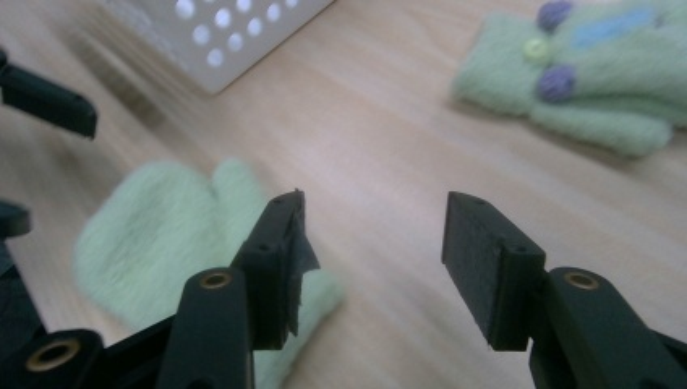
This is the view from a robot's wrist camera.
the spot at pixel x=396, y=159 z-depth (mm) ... 171
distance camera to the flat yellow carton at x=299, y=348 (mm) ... not in frame
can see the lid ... false
